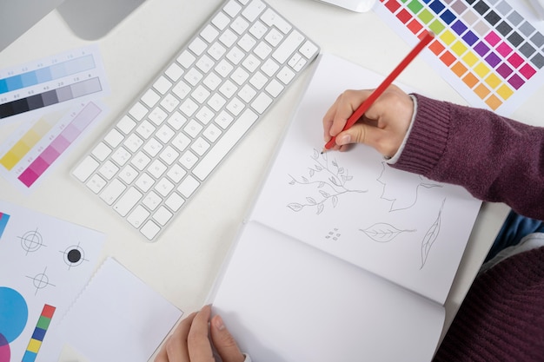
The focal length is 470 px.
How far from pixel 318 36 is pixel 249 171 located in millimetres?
206

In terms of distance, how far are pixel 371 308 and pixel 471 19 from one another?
40 centimetres

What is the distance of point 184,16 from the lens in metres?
0.64

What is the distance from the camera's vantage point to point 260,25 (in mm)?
615

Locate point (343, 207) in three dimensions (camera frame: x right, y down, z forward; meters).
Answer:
(0.09, 0.03, 0.59)

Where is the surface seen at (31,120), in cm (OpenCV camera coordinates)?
(-32, -8, 62)

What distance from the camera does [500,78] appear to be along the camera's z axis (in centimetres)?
62

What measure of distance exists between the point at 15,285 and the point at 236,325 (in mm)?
301

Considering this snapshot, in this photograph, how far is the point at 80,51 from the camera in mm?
629

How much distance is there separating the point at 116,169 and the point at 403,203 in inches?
14.5

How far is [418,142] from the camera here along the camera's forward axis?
561 mm

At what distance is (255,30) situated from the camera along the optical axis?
24.2 inches

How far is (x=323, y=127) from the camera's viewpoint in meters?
0.59

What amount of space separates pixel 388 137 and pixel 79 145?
40 cm

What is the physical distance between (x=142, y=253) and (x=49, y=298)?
14cm

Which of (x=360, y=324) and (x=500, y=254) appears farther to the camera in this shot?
(x=500, y=254)

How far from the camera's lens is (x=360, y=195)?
0.59 meters

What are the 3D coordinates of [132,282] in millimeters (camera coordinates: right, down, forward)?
(-183, 134, 612)

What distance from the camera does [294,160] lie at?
0.60 m
